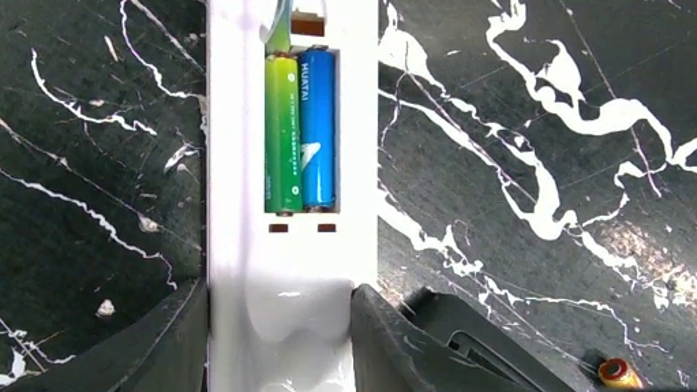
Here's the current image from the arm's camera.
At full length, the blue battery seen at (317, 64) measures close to 0.04 meters.
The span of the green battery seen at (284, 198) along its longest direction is 0.04 meters.
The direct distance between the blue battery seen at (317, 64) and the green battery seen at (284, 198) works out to 0.04 meters.
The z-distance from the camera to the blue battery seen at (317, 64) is 0.15 meters.
